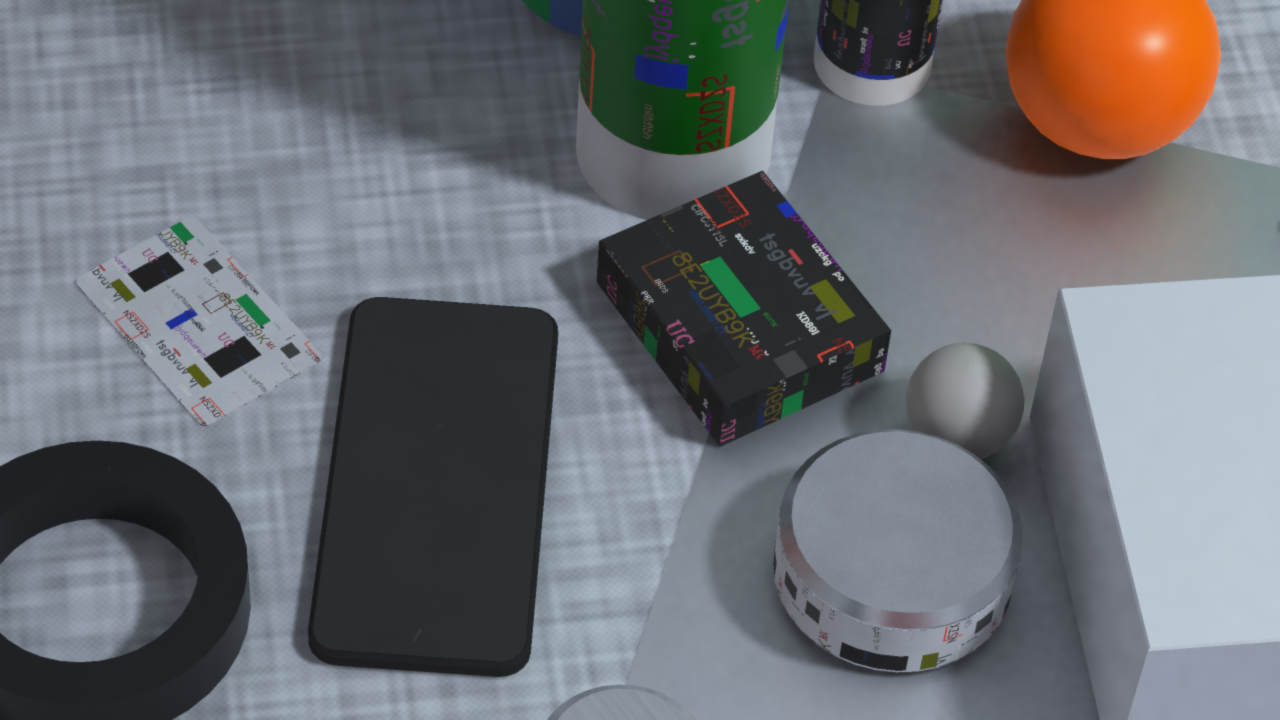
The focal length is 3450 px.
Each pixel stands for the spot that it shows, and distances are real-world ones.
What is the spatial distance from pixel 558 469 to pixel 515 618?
0.072m

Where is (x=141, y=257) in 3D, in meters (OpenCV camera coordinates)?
(-0.188, -0.039, 1.299)

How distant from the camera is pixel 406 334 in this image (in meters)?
1.273

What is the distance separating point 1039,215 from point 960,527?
183mm

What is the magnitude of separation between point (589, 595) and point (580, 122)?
203 mm

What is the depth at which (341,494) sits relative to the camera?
122.7 centimetres

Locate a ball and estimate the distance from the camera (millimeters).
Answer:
(966, 398), 1227 millimeters

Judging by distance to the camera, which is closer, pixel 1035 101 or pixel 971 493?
pixel 971 493

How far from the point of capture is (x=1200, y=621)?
1.127 m

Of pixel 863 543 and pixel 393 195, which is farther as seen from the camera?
pixel 393 195

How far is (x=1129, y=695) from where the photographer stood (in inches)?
45.20

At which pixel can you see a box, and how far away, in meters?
(742, 307), 1.265 meters

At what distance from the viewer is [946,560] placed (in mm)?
1188

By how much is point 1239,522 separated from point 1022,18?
0.257m

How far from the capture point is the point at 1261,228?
4.378 ft

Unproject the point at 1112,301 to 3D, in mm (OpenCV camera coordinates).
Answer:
(165, -20, 1209)

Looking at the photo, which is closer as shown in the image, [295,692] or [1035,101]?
[295,692]

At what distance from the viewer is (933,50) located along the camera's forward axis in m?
1.362

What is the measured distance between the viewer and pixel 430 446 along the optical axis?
48.89 inches
